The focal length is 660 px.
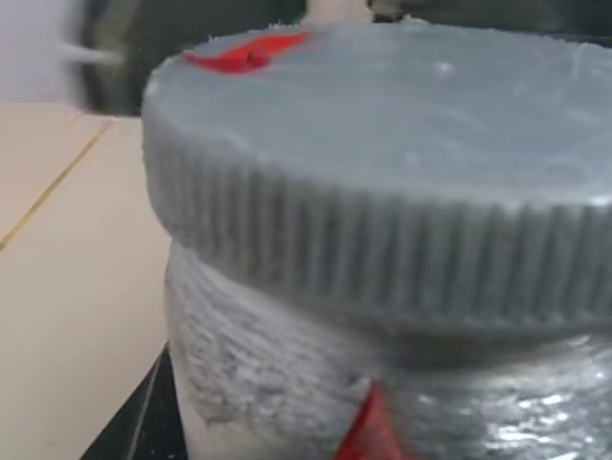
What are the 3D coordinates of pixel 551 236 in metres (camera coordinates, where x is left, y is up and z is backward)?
(-0.019, -0.001, -0.050)

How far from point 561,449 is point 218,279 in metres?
0.032

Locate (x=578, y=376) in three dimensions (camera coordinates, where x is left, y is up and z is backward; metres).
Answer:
(-0.023, -0.012, -0.054)

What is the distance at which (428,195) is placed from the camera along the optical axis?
1.95 inches

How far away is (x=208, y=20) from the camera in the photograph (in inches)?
2.80

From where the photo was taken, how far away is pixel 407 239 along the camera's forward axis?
50 mm

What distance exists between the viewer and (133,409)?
0.071 metres

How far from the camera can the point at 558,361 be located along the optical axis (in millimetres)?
54

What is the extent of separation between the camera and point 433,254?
0.050m

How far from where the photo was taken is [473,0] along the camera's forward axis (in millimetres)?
102

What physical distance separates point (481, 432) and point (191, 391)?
2.6 centimetres

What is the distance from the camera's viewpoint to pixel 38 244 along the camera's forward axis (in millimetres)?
398

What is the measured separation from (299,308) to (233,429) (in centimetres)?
1.2

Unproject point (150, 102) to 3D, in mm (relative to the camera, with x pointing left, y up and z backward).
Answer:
(14, 11, -60)

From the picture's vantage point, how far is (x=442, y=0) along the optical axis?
0.103 metres
